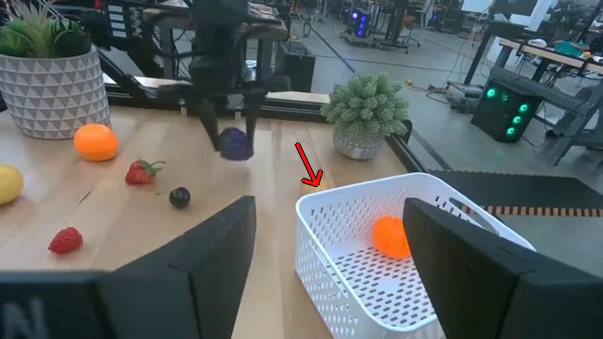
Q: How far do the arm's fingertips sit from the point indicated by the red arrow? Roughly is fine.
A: 32 centimeters.
